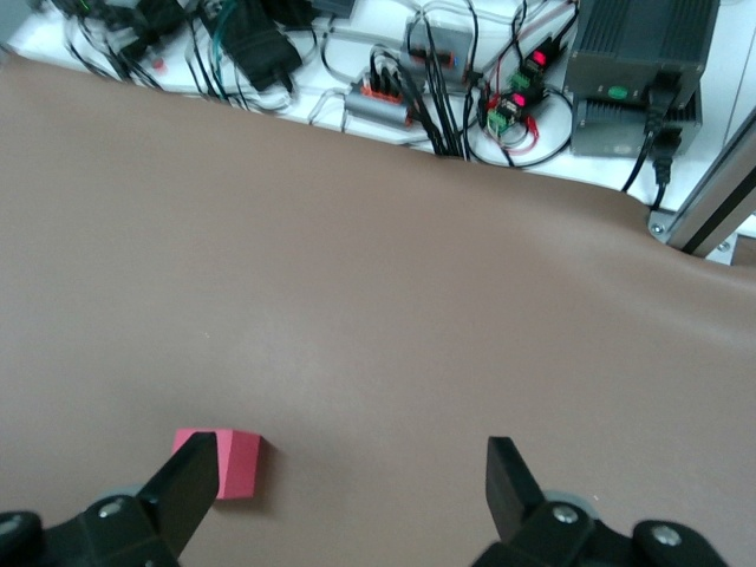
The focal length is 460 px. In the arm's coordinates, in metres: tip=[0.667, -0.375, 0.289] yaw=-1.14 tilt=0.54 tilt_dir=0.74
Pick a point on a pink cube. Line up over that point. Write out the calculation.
Pink cube: at (238, 445)
Going straight down, the gripper lands at: (428, 479)
Gap right in the image ~ -0.171 m
Gap up in the image ~ 0.031 m
Image right, in the arm's axes = (cos(yaw), sin(yaw)) = (cos(-1.14), sin(-1.14)) = (0.418, -0.909)
Image up, in the arm's axes = (-sin(yaw), cos(yaw)) = (0.909, 0.418)
Move = gap right * image right + gap up * image up = -0.171 * (0.418, -0.909) + 0.031 * (0.909, 0.418) = (-0.043, 0.168) m
New position = tip + move = (0.667, -0.375) + (-0.043, 0.168) = (0.624, -0.207) m
Distance to move = sqrt((-0.043)**2 + 0.168**2) = 0.173 m
Lined up before the move (within 0.02 m)? 0.173 >= 0.02, so no
